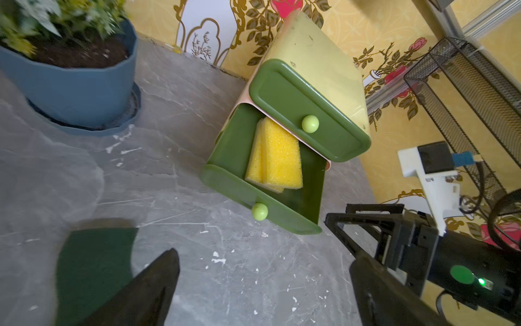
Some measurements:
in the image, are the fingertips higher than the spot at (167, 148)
no
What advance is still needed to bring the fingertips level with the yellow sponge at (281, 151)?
201 millimetres
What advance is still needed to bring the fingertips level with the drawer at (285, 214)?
127 millimetres
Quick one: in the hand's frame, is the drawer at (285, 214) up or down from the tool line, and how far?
down: 88 millimetres
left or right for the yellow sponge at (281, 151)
right
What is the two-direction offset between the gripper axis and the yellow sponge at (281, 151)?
right: 31 millimetres / down: 33 millimetres
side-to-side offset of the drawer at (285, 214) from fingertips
right: 31 millimetres
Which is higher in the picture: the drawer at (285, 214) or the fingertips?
the drawer at (285, 214)
